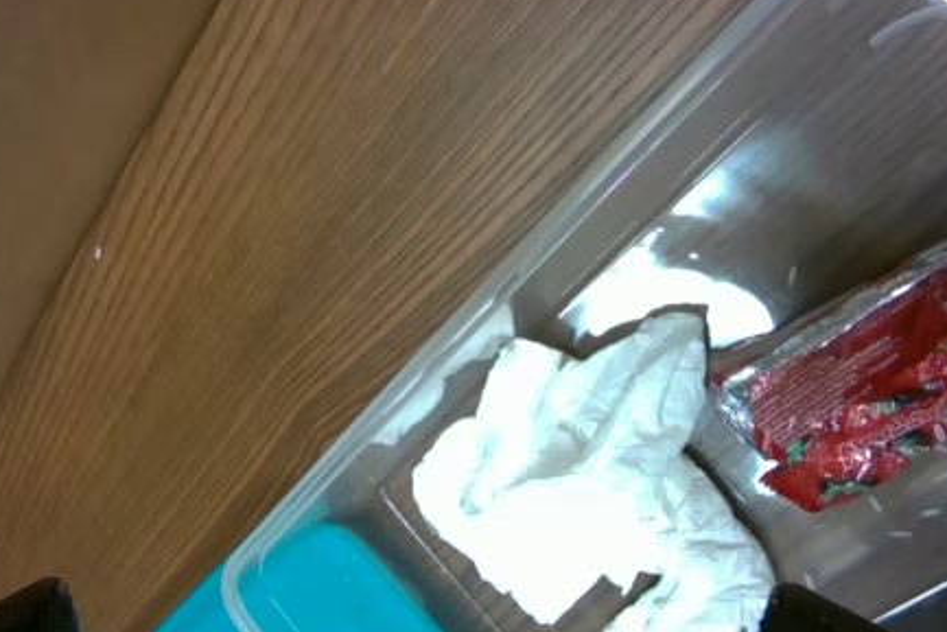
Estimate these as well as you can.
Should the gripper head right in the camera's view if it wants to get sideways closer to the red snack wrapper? Yes
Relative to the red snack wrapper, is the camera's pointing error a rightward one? No
